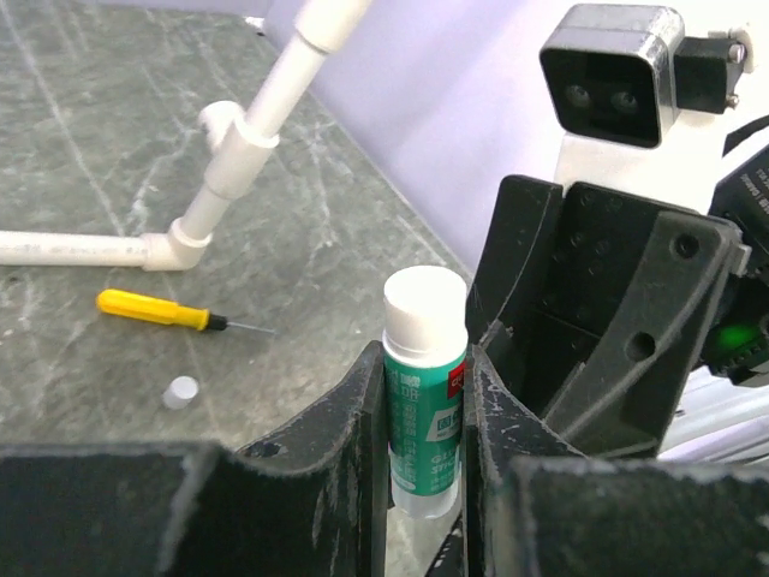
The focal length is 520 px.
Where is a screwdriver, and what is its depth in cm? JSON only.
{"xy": [120, 303], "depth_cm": 41.2}
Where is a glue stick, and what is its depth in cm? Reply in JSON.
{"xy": [424, 289], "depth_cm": 10.9}
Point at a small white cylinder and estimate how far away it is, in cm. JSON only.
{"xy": [180, 391], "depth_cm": 40.0}
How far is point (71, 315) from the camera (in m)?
0.398
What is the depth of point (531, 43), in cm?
69.0
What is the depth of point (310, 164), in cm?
69.8
